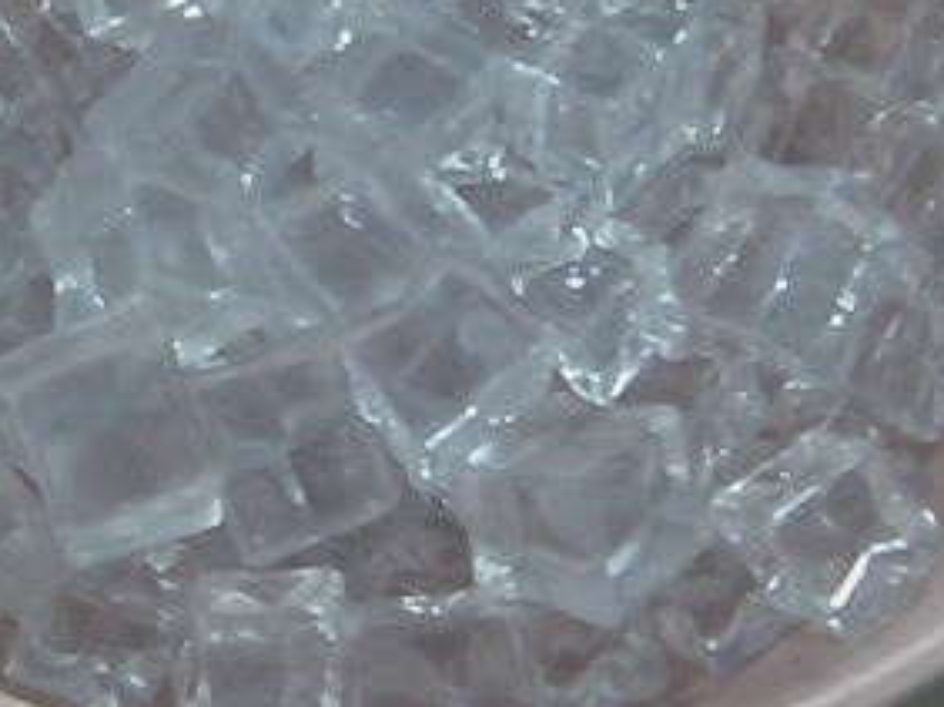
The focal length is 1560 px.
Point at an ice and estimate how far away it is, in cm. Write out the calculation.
Pixel: (584, 517)
Opposite edges: (555, 405), (605, 624)
Apparent size = √((605 − 555)² + (624 − 405)²) = 225 px
True size ≈ 3.0 cm
Depth = focal length × true size / apparent size = 1560 × 3.0 / 225 = 20.8 cm
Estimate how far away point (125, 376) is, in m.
0.196
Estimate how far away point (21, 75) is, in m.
0.227
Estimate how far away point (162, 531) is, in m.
0.189
